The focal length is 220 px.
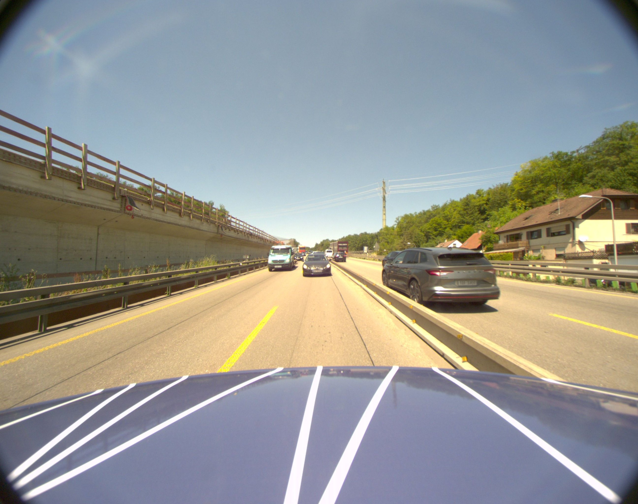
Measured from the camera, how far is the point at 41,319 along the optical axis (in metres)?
4.50

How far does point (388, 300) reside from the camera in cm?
563

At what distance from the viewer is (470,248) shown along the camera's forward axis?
48.2 metres

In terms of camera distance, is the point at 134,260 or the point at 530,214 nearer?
the point at 134,260

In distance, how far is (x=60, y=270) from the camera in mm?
8733

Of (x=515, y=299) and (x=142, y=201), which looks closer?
(x=515, y=299)

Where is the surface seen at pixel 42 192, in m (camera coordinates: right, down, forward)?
(-9.04, -2.01, 7.29)

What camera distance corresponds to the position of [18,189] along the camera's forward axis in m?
6.70

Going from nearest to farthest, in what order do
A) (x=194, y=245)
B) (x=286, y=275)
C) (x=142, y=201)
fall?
(x=142, y=201)
(x=286, y=275)
(x=194, y=245)

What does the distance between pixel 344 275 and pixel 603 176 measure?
84067 millimetres

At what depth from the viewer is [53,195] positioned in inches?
299

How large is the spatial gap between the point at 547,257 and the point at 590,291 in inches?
1186

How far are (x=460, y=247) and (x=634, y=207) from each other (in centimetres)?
2872

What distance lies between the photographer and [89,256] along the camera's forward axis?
9.82 m

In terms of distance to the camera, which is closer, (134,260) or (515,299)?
(515,299)

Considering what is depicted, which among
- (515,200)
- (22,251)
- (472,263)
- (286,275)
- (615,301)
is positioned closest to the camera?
(472,263)

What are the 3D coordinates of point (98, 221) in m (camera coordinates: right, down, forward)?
(-9.55, -1.43, 9.64)

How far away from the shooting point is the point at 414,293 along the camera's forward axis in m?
5.86

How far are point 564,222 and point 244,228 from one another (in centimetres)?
3935

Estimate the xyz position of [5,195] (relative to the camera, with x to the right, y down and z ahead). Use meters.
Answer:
(-9.06, -1.69, 6.45)

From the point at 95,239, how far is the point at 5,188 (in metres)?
3.95

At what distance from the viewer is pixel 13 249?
7366 millimetres

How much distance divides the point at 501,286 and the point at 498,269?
1.47 ft
